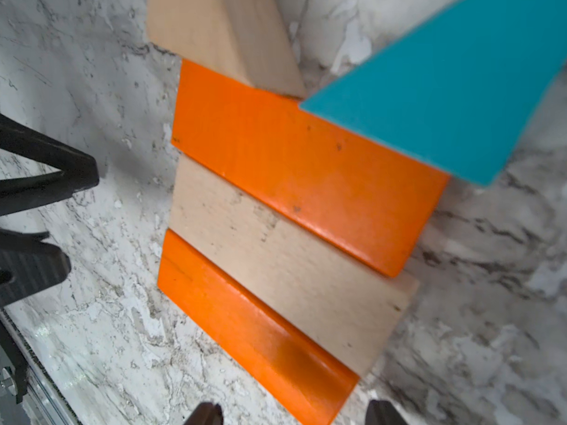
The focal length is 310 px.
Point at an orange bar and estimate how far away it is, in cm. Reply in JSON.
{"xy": [309, 381], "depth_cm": 9.8}
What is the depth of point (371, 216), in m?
0.078
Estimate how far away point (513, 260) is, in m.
0.076
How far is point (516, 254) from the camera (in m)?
0.075
